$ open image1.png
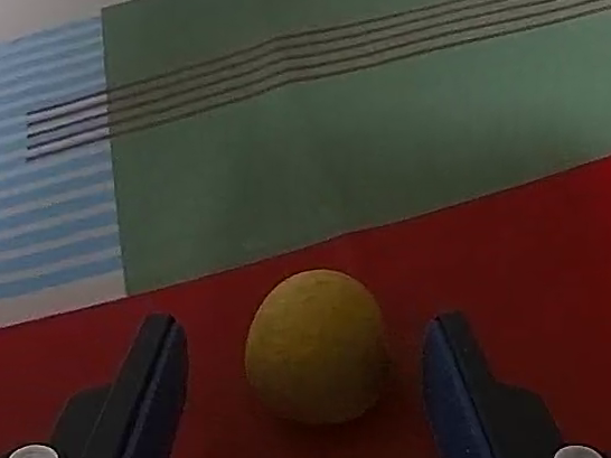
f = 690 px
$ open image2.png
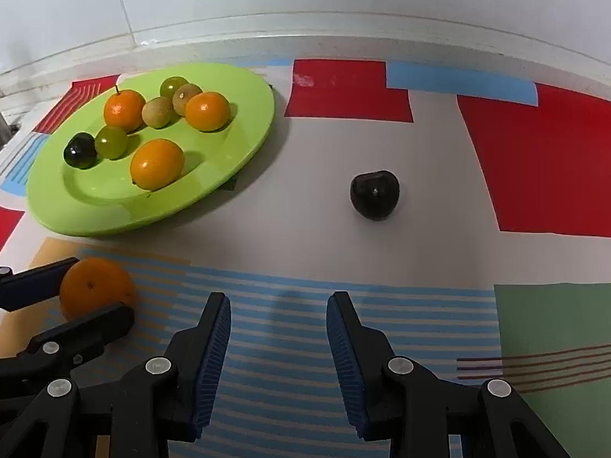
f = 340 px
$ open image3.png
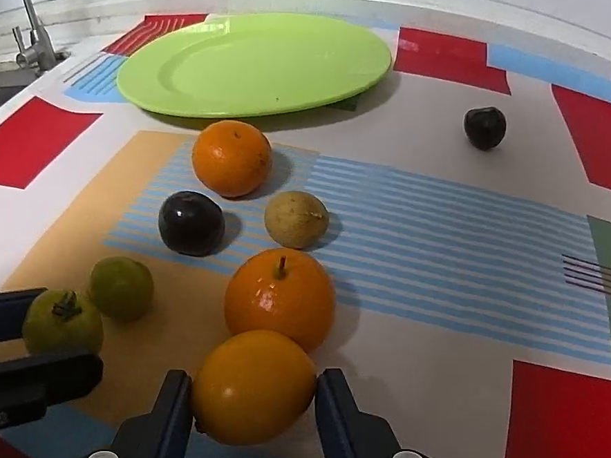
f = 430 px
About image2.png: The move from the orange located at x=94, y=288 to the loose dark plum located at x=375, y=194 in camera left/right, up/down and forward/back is 142 mm right, 46 mm up and 35 mm forward.
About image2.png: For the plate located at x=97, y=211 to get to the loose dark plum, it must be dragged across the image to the right.
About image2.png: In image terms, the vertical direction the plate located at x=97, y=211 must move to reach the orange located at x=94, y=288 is down.
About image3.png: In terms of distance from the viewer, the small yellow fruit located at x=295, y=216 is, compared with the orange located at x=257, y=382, farther.
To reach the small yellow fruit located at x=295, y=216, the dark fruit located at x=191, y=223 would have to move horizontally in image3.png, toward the right.
